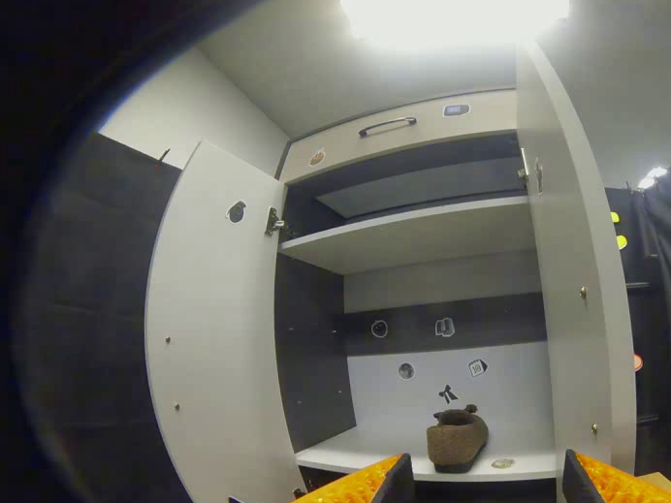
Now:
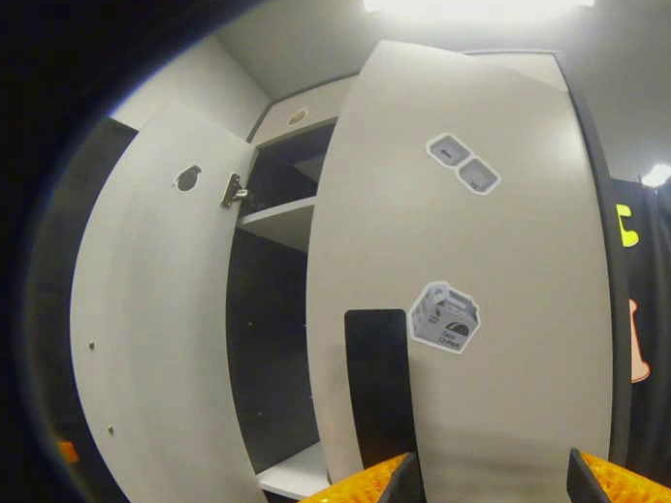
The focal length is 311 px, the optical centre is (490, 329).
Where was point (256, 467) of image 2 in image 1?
[295, 447]
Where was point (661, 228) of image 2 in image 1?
[649, 230]
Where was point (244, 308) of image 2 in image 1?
[288, 317]
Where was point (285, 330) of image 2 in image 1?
[320, 335]
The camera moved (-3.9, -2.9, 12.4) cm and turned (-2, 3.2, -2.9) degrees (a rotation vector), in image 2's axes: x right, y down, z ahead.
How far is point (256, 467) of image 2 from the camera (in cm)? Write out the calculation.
Match in image 1: (295, 447)
Lens distortion: too large to triangulate
Depth ≈ 34.6 cm
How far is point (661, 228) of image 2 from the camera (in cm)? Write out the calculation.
Match in image 1: (649, 230)
Lens distortion: too large to triangulate
Depth ≈ 105.3 cm
